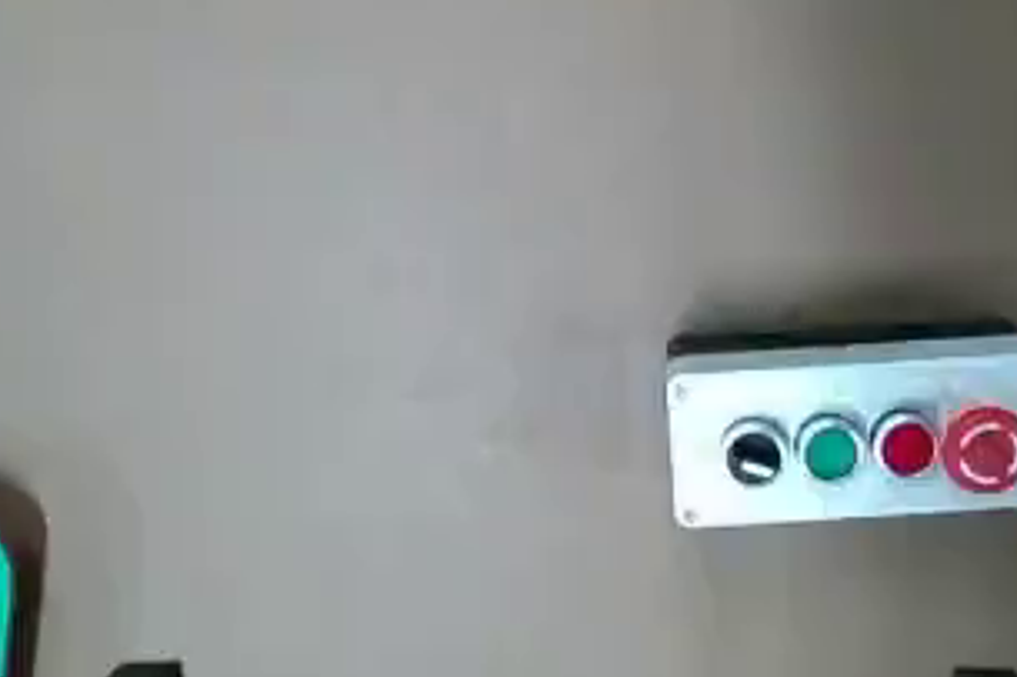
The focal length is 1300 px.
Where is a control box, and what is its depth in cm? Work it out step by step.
Position in the image: (901, 425)
Endpoints: (859, 340), (866, 517)
Apparent size = sqrt((866 - 859)^2 + (517 - 340)^2) = 177 px
Real size: about 7.8 cm
Distance = focal length * real size / apparent size = 1300 * 7.8 / 177 = 57.3 cm
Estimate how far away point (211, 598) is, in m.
0.659
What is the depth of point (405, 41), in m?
0.604
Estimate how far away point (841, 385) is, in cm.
56.6
